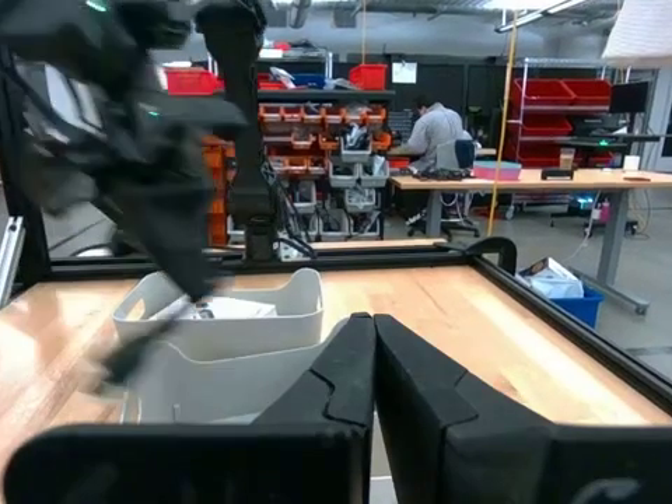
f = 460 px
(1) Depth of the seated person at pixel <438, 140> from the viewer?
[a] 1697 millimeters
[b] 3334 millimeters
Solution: b
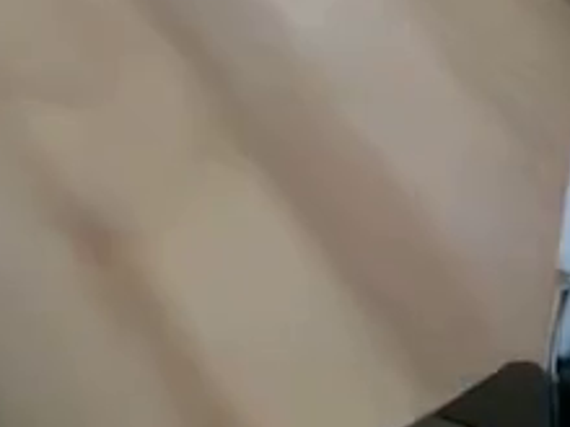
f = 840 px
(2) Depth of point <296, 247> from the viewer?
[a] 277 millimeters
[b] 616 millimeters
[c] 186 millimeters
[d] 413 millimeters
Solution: c
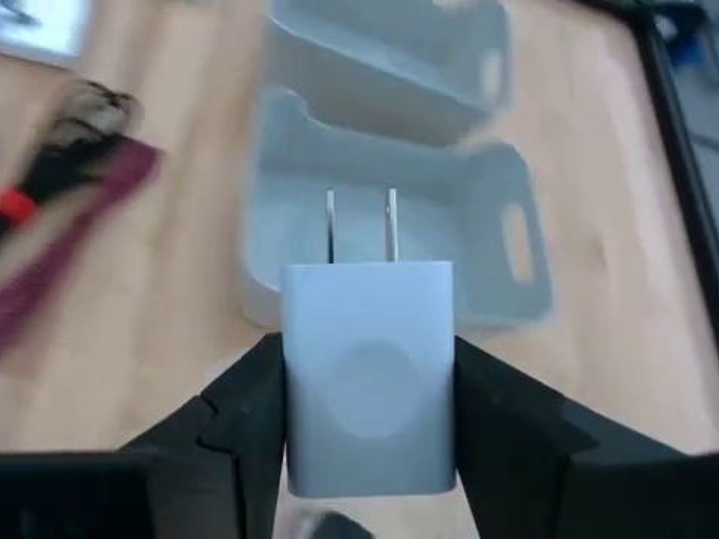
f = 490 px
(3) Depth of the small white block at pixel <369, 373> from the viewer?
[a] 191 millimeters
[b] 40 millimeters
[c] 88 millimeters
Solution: c
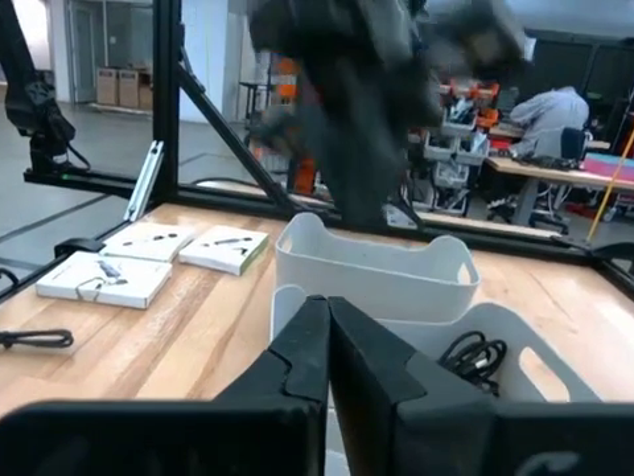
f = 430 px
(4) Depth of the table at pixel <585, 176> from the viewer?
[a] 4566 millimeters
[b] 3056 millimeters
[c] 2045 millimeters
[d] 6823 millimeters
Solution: c
